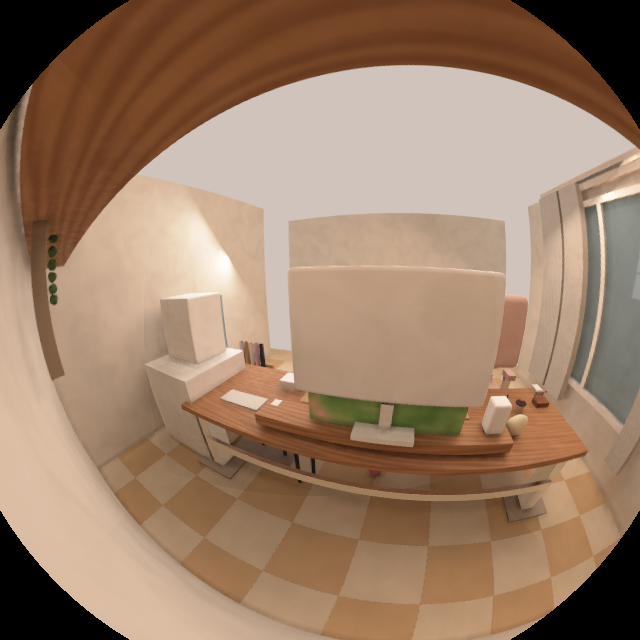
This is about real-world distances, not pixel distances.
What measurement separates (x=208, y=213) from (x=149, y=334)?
190.1 centimetres

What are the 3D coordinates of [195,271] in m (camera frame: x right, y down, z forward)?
(-1.714, -0.668, 2.716)

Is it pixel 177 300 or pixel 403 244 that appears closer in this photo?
pixel 177 300

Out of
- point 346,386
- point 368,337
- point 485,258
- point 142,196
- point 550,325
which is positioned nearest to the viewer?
point 368,337

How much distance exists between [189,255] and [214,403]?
2013mm

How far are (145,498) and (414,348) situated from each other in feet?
8.219

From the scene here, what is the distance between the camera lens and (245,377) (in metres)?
2.159

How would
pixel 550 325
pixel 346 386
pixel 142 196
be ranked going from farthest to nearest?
1. pixel 550 325
2. pixel 142 196
3. pixel 346 386

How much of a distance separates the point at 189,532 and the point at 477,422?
224.9 cm

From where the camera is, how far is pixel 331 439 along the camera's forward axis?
4.020 feet

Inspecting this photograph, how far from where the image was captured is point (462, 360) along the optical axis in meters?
0.934

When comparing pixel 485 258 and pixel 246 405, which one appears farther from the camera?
pixel 485 258

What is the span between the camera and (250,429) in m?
1.378

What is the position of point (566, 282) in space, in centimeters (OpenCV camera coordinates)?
(310.2, -47.2, 155.4)

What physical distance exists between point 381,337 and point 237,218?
342.6 centimetres

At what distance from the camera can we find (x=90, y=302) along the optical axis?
53.32 inches

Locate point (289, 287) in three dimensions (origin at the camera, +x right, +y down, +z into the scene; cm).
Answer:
(-16.0, -17.1, 116.5)

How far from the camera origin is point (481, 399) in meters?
0.927

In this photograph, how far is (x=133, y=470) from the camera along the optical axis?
136.5cm

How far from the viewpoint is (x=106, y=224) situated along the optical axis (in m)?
1.389

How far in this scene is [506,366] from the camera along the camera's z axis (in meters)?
1.536

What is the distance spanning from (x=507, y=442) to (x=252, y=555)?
181.7cm

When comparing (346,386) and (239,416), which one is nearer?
(346,386)
